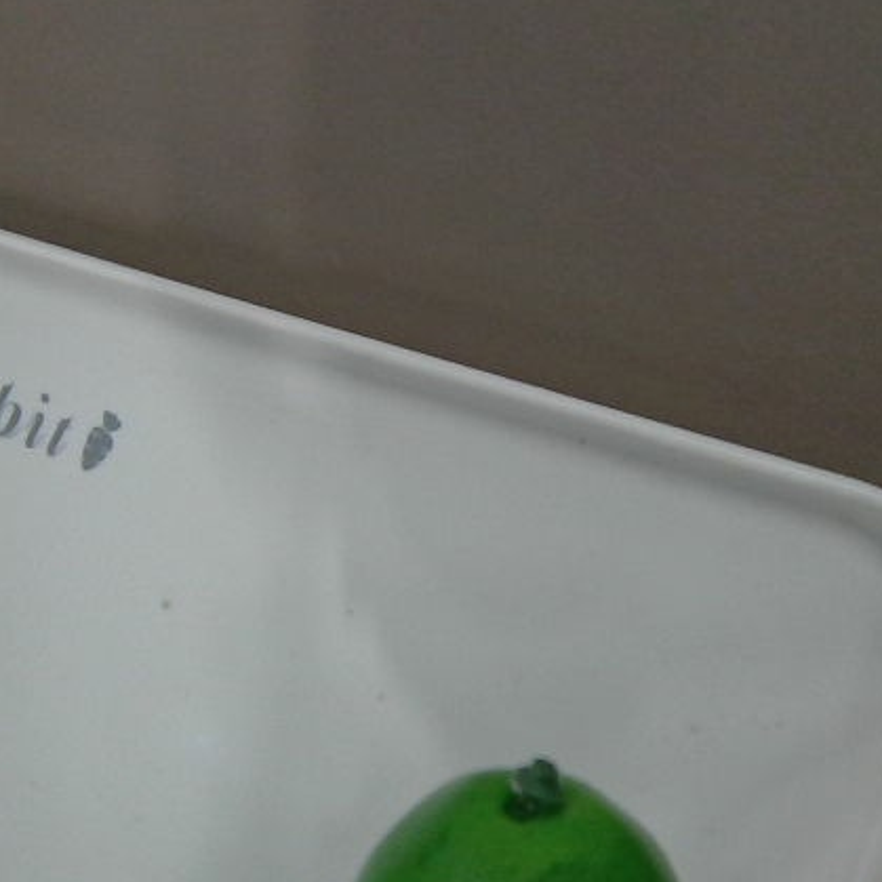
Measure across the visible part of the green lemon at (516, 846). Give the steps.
Real size ≈ 3.9 cm
Edges: (379, 846), (655, 846)
Size in pixels = 655 - 379 = 276 px
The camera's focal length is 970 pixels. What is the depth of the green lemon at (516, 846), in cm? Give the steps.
Depth = focal length × real size / size in pixels = 970 × 3.9 / 276 = 13.7 cm
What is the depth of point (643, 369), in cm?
19.2
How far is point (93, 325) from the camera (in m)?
0.230
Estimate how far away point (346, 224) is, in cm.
20.7
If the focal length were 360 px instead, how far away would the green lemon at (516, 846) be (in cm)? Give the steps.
Depth = focal length × real size / size in pixels = 360 × 3.9 / 276 = 5.1 cm
